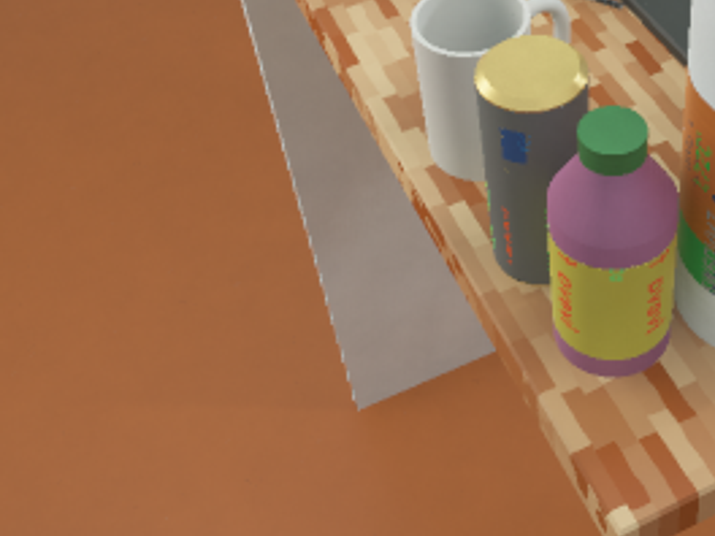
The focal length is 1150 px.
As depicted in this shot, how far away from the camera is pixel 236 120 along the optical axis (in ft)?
6.707

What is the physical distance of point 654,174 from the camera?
486mm

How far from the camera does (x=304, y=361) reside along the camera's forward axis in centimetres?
169.3

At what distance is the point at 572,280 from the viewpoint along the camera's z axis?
0.518 meters

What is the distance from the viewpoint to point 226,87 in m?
2.105

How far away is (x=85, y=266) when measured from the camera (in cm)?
187.8

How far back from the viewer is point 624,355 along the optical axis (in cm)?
54.9

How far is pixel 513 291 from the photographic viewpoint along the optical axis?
60.7 cm

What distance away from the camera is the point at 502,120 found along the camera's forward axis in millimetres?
516
